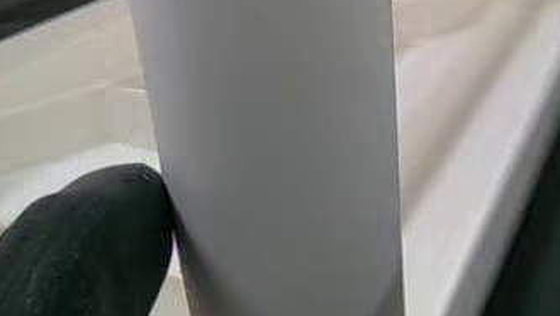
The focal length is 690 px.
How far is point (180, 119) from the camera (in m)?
0.083
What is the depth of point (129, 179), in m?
0.085
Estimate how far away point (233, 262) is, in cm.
8.6
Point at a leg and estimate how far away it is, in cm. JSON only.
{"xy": [274, 62], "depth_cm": 7.7}
